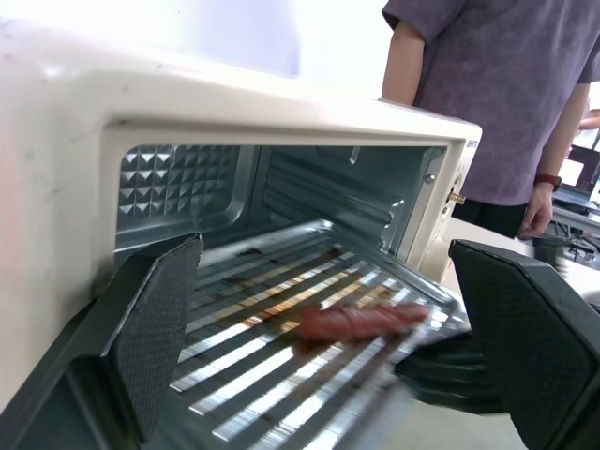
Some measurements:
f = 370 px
[request] The person @ 497,94 is how far from the camera? In cm, please.
[reply] The depth is 78.5 cm.
[request] The surface at 412,392 is how far from the camera? In cm, please.
[reply] The depth is 18.0 cm.
[request] The surface at 468,144 is how far from the camera? In cm, please.
[reply] The depth is 31.9 cm.
[request] The surface at 285,319 is how far from the camera? In cm, please.
[reply] The depth is 23.3 cm.
[request] The surface at 488,312 is how far from the camera? In cm, please.
[reply] The depth is 8.3 cm.
